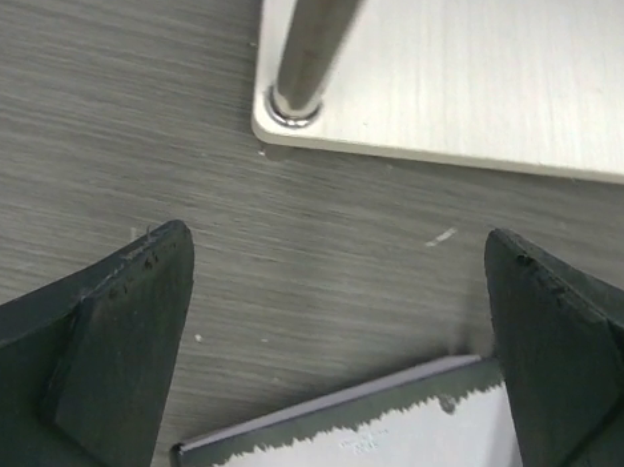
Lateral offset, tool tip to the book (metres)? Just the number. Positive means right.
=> +0.038
